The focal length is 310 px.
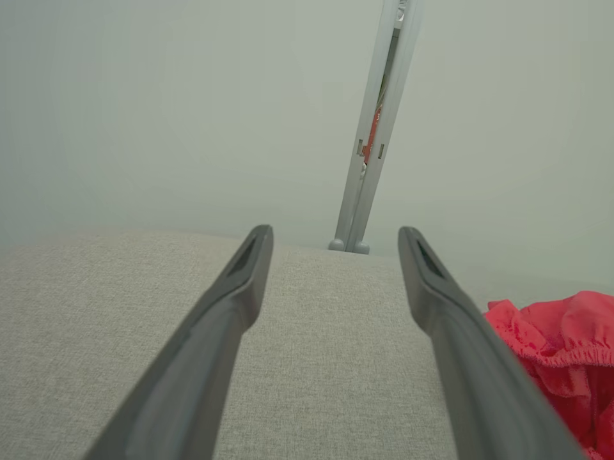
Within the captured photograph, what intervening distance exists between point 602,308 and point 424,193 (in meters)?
0.54

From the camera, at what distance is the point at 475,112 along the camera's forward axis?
68.6 cm

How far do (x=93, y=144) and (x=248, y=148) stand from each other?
336mm

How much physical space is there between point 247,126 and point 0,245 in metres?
0.69

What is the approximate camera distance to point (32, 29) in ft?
1.93

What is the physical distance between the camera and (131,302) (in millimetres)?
318

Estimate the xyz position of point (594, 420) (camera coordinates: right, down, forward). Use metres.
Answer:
(0.209, 0.140, 0.210)

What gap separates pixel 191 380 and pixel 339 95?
68.9 centimetres

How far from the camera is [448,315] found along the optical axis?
0.233ft

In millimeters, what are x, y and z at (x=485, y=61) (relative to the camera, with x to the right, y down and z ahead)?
(388, -368, 640)

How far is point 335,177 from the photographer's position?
0.74m

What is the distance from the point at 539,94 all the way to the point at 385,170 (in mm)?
393

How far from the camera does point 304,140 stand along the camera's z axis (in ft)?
2.31

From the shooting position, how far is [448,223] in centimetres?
81.0

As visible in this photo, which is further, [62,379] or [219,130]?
[219,130]

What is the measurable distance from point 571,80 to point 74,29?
1.07 metres

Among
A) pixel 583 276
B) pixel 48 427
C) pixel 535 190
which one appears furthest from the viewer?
pixel 583 276

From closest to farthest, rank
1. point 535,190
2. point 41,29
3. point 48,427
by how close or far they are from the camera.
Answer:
point 48,427 < point 41,29 < point 535,190

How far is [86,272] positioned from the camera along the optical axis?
0.35 metres

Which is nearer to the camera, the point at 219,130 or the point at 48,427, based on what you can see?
the point at 48,427

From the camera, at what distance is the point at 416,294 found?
0.273 feet

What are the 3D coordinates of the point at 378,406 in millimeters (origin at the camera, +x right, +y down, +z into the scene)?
(57, 141, 249)

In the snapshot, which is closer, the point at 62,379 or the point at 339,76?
the point at 62,379
